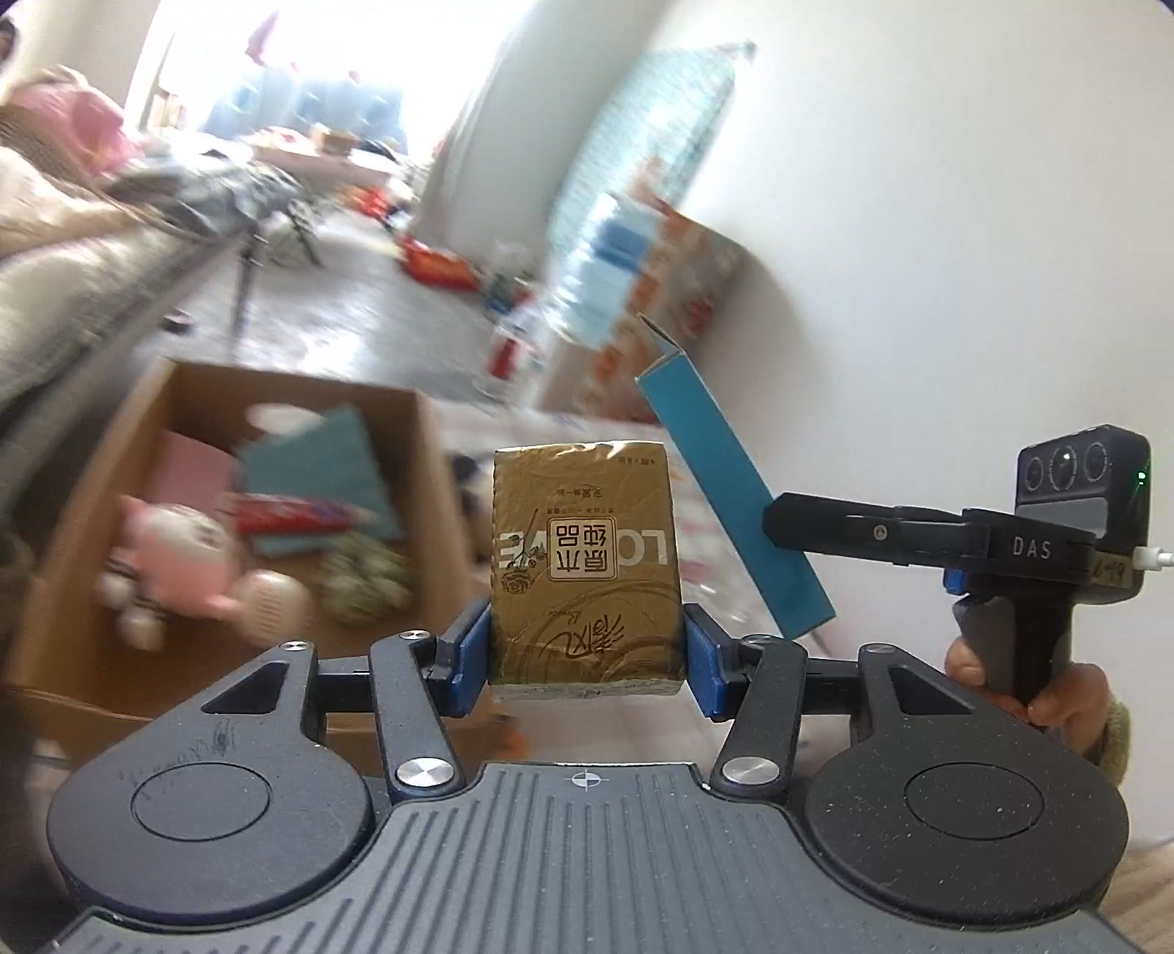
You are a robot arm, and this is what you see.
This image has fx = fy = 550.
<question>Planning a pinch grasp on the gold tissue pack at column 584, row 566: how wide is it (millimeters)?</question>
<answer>Around 42mm across.</answer>
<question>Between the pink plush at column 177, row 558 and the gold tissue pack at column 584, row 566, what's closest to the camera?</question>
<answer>It's the gold tissue pack.</answer>
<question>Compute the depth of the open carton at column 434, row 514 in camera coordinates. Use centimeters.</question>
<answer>Estimated at 42cm.</answer>
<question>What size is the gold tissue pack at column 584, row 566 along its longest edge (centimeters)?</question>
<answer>Probably 6cm.</answer>
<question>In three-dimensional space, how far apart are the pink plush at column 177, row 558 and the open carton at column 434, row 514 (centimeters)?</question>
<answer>Close to 20cm.</answer>
